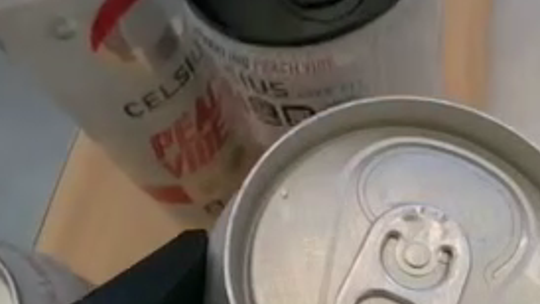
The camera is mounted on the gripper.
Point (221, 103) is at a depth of 0.23 metres.
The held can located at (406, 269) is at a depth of 0.09 metres.
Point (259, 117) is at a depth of 0.16 metres.
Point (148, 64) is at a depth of 0.19 metres.
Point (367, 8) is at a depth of 0.13 metres.
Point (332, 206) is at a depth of 0.10 metres.
